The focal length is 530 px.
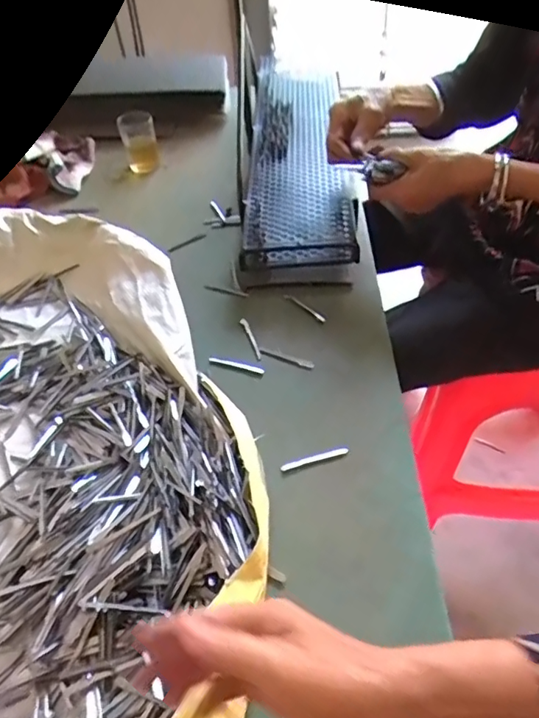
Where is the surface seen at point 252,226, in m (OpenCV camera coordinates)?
(-0.021, -0.170, 0.690)

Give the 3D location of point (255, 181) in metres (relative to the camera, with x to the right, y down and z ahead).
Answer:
(-0.020, -0.253, 0.762)

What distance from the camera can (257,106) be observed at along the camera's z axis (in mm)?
925

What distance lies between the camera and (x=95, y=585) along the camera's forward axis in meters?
0.425

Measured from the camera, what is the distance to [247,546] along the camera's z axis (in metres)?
0.433

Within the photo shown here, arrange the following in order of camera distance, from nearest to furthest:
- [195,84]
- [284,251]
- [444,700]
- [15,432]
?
[444,700] < [15,432] < [284,251] < [195,84]

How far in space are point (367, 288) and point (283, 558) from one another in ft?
1.235

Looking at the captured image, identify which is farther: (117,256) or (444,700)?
(117,256)

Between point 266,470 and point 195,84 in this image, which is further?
point 195,84

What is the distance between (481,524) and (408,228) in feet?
1.998

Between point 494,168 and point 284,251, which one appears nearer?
point 494,168

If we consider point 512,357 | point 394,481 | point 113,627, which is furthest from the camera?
point 512,357

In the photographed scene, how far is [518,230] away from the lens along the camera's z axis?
0.702 metres

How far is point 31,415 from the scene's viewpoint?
590 millimetres

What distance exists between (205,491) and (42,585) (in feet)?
0.495

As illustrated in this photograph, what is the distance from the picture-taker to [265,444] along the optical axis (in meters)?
0.552

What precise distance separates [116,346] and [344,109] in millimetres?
408

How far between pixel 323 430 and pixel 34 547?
0.291 metres

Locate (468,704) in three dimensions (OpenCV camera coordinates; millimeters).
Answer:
(107, 185, 287)

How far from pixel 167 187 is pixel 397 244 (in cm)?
40.4

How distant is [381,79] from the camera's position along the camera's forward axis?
8.307ft

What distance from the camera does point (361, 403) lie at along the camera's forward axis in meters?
0.570

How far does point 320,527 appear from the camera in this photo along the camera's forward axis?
0.477 meters
